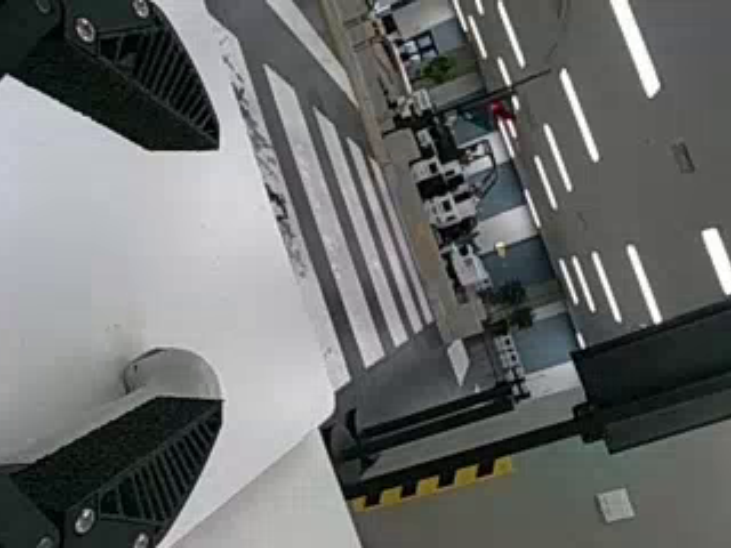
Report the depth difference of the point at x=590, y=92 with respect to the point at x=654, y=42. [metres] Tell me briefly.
About 1.87 metres further away.

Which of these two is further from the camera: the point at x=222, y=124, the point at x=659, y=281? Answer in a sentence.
My answer is the point at x=659, y=281.

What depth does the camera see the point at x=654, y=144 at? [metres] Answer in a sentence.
It's 4.21 metres away.

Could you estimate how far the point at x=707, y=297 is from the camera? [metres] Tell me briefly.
Around 4.20 metres.

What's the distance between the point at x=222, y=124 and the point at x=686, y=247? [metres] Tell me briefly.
Estimated: 4.75 metres.

